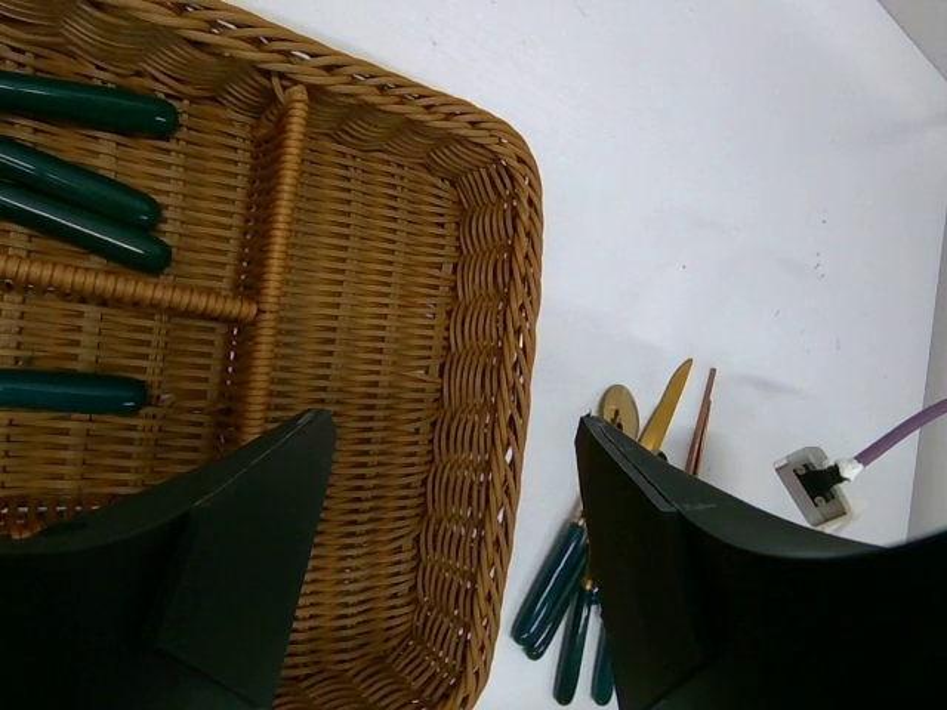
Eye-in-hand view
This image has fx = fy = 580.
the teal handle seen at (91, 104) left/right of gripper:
left
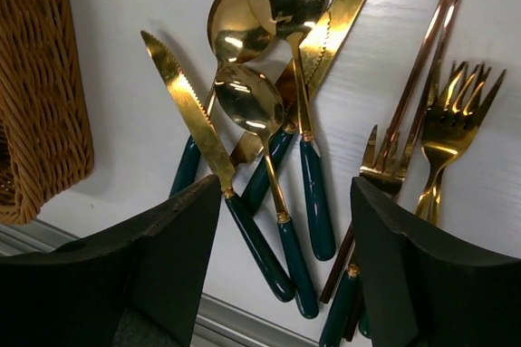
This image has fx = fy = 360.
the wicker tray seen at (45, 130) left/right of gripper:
left
